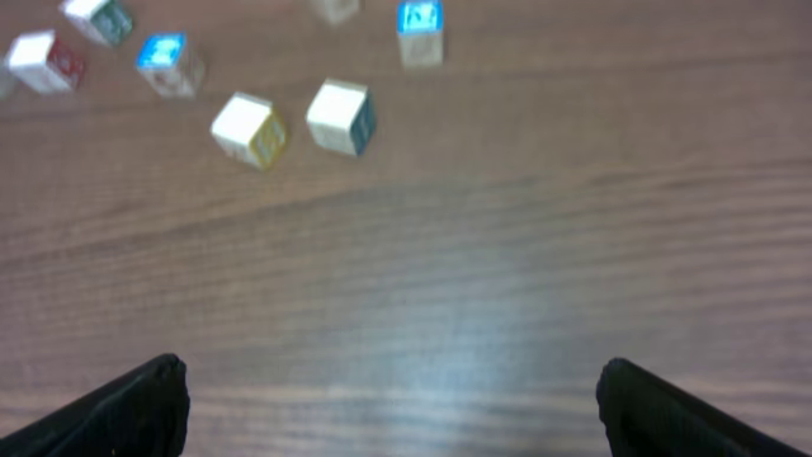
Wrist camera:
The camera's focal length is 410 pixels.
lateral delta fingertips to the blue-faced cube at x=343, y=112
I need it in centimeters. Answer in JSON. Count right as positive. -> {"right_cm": -3.8}
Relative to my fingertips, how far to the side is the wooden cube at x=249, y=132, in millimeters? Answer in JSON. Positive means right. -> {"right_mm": -97}
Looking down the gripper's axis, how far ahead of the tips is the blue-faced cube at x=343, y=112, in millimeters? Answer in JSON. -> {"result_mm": 191}
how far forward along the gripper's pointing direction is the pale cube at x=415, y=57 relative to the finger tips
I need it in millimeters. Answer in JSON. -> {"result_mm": 252}
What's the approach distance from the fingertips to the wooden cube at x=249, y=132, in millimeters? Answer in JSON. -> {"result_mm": 185}
